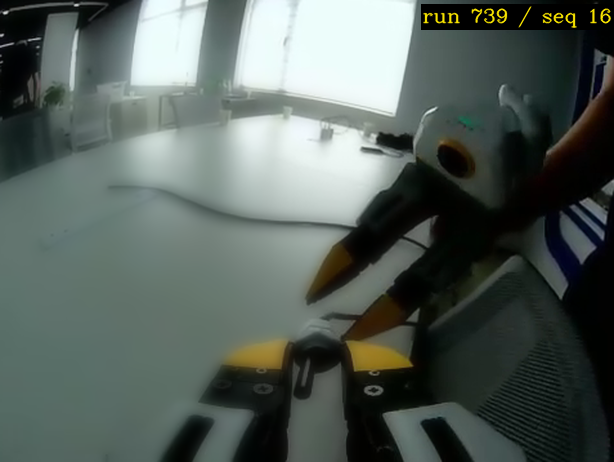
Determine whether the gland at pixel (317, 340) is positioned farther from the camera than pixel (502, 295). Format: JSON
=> {"estimate": false}
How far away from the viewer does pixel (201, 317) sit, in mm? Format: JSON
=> {"estimate_mm": 313}
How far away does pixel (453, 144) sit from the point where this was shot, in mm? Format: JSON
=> {"estimate_mm": 134}
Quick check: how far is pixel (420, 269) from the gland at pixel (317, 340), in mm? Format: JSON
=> {"estimate_mm": 98}
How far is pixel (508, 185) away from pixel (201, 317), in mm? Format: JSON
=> {"estimate_mm": 340}
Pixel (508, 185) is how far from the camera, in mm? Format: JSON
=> {"estimate_mm": 127}
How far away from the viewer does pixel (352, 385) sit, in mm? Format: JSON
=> {"estimate_mm": 76}
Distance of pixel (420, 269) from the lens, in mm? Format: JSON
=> {"estimate_mm": 173}
